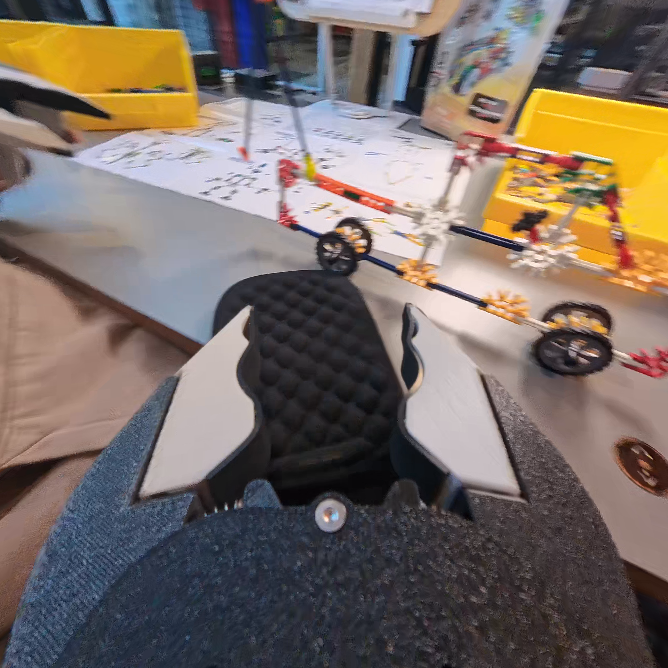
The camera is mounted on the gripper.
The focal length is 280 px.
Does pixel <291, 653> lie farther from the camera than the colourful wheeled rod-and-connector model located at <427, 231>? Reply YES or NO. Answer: NO
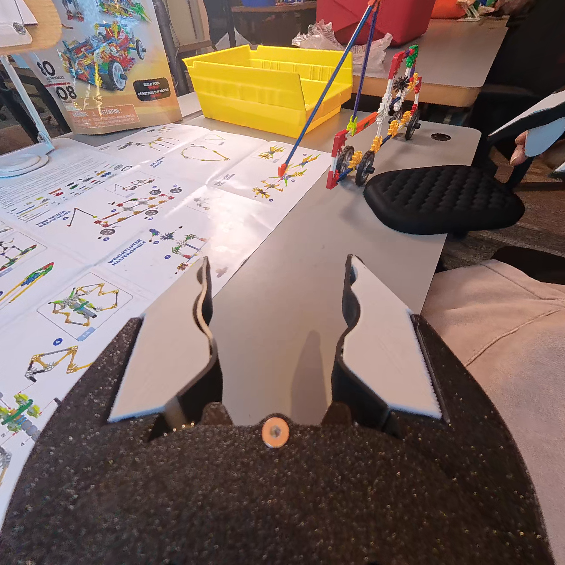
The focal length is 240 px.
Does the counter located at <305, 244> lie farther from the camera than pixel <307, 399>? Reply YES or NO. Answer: YES
